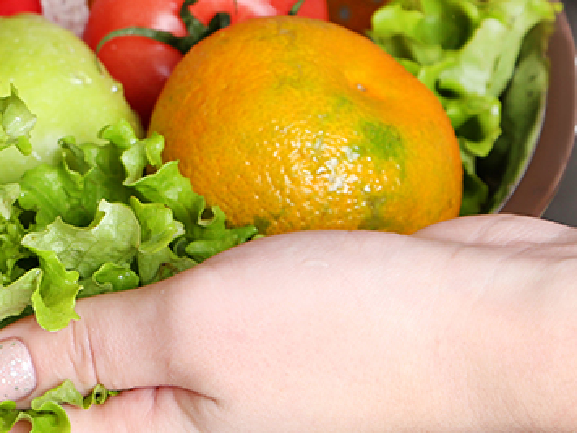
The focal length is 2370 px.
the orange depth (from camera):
0.532 m
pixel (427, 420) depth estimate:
0.499 m
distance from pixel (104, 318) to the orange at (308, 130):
0.068 m
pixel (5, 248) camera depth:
0.510 m
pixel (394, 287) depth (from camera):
0.493 m
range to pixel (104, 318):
0.501 m
